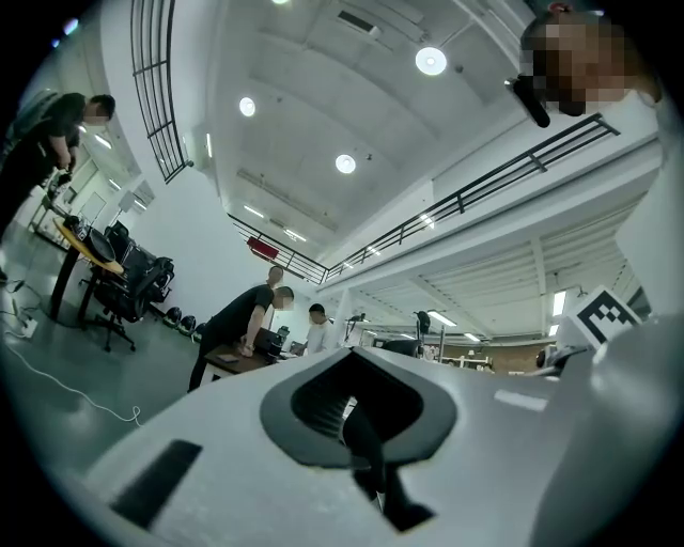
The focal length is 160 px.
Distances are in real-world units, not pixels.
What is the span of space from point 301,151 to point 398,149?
2.27 metres

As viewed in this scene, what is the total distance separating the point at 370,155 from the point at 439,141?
1588 millimetres

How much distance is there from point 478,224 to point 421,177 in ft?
6.92

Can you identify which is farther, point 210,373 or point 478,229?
point 478,229

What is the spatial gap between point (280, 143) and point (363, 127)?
80.27 inches

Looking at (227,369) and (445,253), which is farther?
(445,253)

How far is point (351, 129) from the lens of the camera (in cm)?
284.7

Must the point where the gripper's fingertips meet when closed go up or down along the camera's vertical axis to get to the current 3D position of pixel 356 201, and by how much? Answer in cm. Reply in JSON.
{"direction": "up", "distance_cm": 206.6}

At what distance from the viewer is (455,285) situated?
7.986 feet

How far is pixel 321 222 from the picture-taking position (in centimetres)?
529.3

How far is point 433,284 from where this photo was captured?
2603 millimetres

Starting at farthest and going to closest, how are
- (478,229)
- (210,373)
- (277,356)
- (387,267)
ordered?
(387,267)
(478,229)
(277,356)
(210,373)

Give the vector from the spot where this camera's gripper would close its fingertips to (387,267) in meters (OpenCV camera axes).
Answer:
(0.716, -0.133, 2.520)

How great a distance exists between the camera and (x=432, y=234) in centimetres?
203.6

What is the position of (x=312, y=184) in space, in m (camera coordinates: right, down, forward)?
(-0.868, -2.451, 4.110)

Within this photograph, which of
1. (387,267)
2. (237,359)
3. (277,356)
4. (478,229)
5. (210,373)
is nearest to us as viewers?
(210,373)

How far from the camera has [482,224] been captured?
150.5 cm

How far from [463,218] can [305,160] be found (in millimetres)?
3771

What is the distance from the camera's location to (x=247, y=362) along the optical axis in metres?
0.83

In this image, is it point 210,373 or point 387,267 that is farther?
point 387,267

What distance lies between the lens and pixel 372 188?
3.93 metres

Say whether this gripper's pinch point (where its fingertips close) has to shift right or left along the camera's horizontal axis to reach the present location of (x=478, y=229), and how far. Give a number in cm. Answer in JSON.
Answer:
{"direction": "right", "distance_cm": 156.9}

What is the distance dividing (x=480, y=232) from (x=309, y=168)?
13.132ft

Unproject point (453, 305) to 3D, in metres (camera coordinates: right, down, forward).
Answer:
(2.226, 0.664, 2.877)

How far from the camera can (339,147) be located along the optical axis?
3189mm

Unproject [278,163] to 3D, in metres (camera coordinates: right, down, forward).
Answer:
(-1.771, -2.941, 3.709)

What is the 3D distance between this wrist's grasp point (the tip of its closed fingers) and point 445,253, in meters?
2.16
